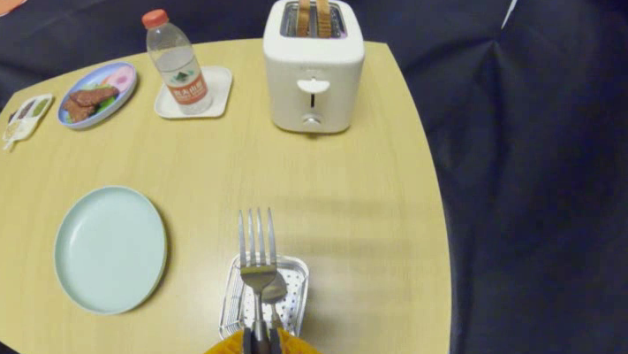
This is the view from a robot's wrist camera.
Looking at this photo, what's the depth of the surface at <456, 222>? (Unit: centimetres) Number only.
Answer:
77.8
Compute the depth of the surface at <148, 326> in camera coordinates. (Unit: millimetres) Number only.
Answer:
281
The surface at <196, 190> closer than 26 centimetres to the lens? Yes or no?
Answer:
No
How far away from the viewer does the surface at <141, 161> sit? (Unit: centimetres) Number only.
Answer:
40.5
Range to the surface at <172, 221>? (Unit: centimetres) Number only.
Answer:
36.1
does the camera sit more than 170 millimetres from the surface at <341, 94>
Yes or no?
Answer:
Yes
